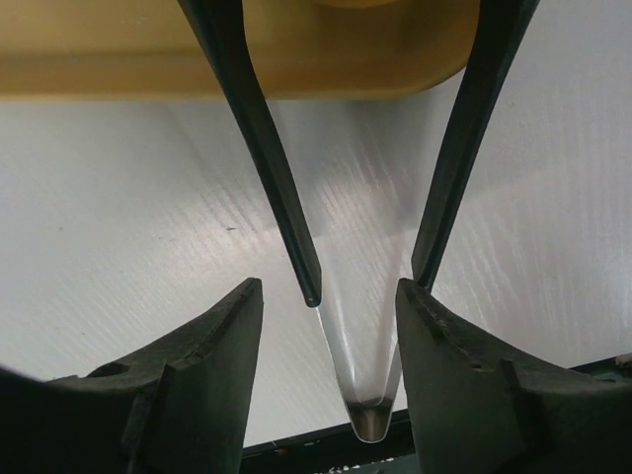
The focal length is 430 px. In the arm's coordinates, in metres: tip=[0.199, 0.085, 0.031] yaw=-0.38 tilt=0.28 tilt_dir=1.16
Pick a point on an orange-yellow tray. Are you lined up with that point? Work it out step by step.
Orange-yellow tray: pixel (18, 49)
Where the gripper would land: (329, 244)
Offset right in the picture: about -0.093 m
Offset up in the picture: about 0.073 m
Picture right, in the arm's axes = (cos(yaw), sin(yaw)) = (cos(-0.38), sin(-0.38)) = (0.929, -0.371)
Picture up, in the arm's axes = (-sin(yaw), cos(yaw)) = (0.371, 0.929)
Move = offset right * picture right + offset up * picture up = -0.093 * (0.929, -0.371) + 0.073 * (0.371, 0.929) = (-0.059, 0.102) m
Target = tip + move = (0.199, 0.085) + (-0.059, 0.102) = (0.140, 0.187) m
Length of the move = sqrt((-0.059)^2 + 0.102^2) = 0.118 m
Lined up (within 0.02 m)? 0.118 >= 0.02, so no
